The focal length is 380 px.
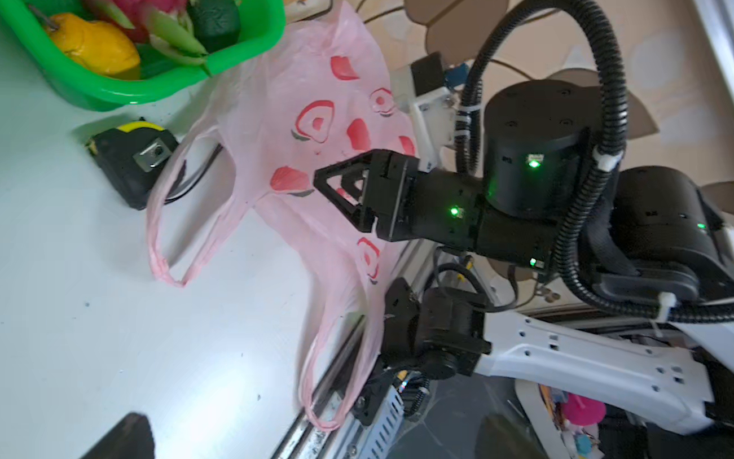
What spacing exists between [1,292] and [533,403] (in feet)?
2.58

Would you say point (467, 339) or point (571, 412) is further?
point (571, 412)

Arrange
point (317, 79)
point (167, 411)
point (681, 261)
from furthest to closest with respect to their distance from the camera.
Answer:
point (317, 79)
point (167, 411)
point (681, 261)

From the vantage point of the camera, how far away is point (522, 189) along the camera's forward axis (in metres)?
0.24

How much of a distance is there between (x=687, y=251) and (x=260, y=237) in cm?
35.5

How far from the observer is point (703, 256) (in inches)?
9.66

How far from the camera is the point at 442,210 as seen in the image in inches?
11.75

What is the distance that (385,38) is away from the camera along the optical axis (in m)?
0.64

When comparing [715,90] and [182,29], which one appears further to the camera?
[715,90]

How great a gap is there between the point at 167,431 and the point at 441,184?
30.1 centimetres

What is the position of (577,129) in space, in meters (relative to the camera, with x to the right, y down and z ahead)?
(0.108, -0.049, 0.212)

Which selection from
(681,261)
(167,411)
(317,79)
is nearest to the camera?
(681,261)

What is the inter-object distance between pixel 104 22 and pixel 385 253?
40.2cm

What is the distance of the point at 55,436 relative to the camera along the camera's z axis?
0.829 feet

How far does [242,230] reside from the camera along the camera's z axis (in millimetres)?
408

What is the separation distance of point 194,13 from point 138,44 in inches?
3.13

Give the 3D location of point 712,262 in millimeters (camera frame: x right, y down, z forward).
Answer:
(197, 17, 248)

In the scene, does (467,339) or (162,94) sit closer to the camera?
(162,94)

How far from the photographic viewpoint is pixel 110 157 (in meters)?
0.30

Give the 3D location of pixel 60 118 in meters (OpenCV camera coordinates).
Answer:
(-0.271, -0.091, 0.297)

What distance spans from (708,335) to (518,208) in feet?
0.57

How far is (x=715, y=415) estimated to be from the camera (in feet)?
1.24

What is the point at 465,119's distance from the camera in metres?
0.28
